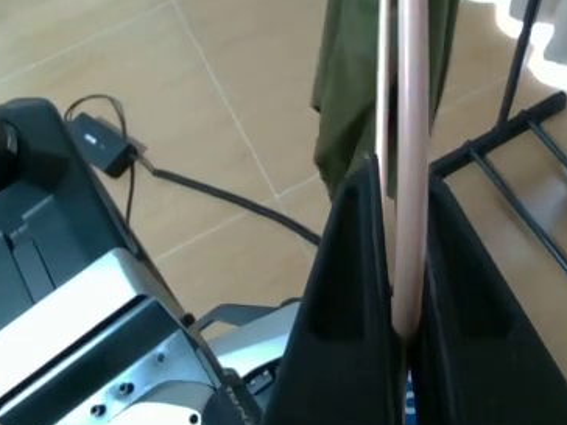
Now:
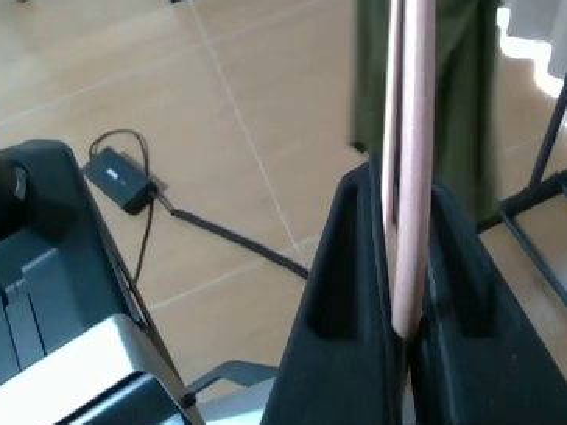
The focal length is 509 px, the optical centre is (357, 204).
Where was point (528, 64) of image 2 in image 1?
[490, 8]
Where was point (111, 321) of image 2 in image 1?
[111, 254]
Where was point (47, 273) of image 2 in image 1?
[47, 218]
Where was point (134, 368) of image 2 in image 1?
[137, 292]
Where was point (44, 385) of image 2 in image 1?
[57, 313]
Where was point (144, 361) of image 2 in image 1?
[145, 287]
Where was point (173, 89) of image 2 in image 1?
[143, 51]
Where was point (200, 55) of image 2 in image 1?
[166, 14]
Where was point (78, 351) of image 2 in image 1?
[84, 282]
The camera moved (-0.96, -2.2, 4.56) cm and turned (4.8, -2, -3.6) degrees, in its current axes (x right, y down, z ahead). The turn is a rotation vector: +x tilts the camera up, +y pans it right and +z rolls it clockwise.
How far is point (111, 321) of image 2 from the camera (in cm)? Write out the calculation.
Match in image 1: (111, 254)
Lens distortion: small
Corrected for the turn = (111, 254) rotated by (-4.8, 2, 3.6) degrees = (126, 281)
Shift in y = 281 - 321 = -40 px
Pixels from centre = 281 - 204 = 77 px
Depth = (focal length * move down - pixels from centre * move ahead) / shift = (509 * (-2.2) - 77 * 4.56) / (-40) = (-1119.8 - 351.12) / (-40) = -1470.92 / (-40) = 36.8 cm
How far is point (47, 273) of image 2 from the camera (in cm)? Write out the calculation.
Match in image 1: (47, 218)
Lens distortion: small
Corrected for the turn = (47, 218) rotated by (-4.8, 2, 3.6) degrees = (68, 241)
Shift in y = 241 - 273 = -32 px
Pixels from centre = 241 - 204 = 37 px
Depth = (focal length * move down - pixels from centre * move ahead) / shift = (509 * (-2.2) - 37 * 4.56) / (-32) = (-1119.8 - 168.72) / (-32) = -1288.52 / (-32) = 40.3 cm
